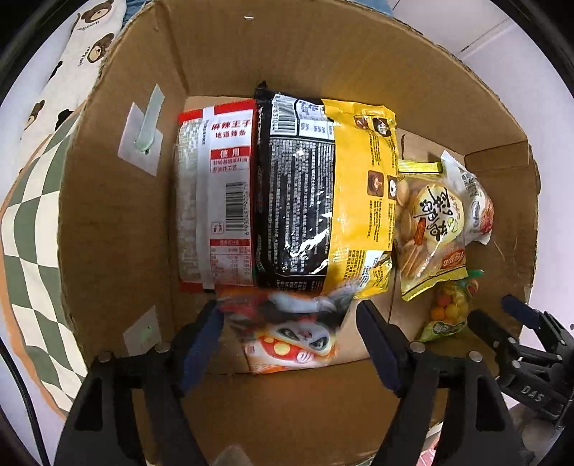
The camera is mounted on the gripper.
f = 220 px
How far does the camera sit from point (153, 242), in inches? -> 4.8 in
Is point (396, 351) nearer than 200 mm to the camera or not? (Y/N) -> Y
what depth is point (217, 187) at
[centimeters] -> 13.3 cm
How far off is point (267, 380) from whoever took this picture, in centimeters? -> 16.5 cm
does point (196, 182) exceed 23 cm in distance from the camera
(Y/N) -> N
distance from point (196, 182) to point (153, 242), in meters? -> 0.047 m
